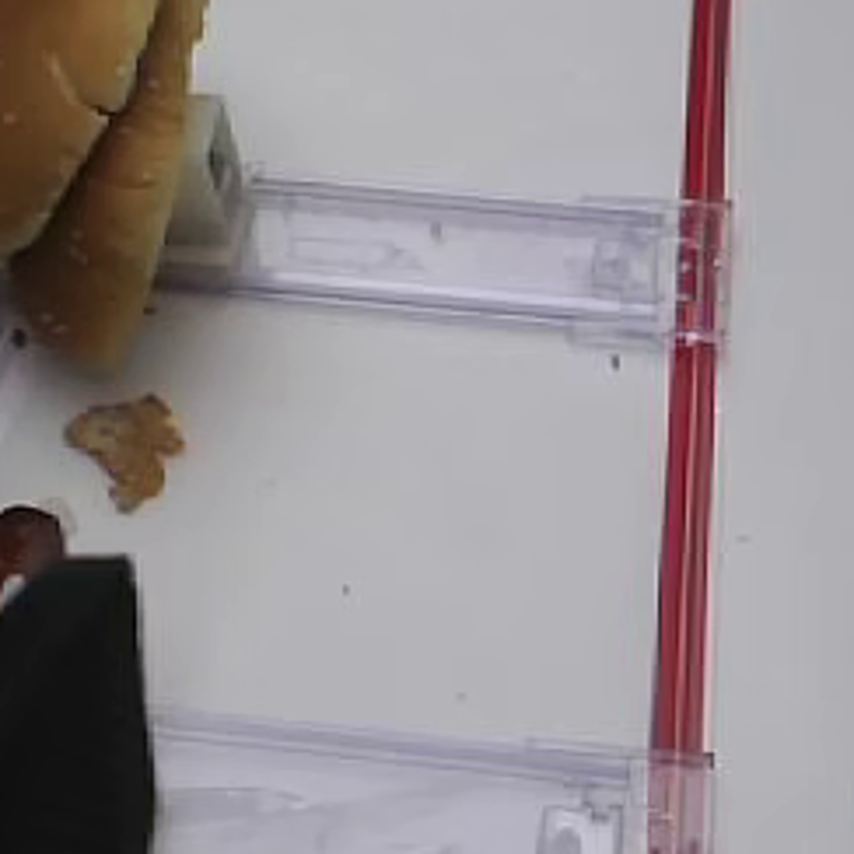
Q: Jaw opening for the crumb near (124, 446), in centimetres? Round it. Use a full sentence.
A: In reality, the crumb near (124, 446) is 2 cm wide.
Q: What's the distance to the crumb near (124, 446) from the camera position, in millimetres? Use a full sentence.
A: The camera sees the crumb near (124, 446) at a depth of 373 mm.
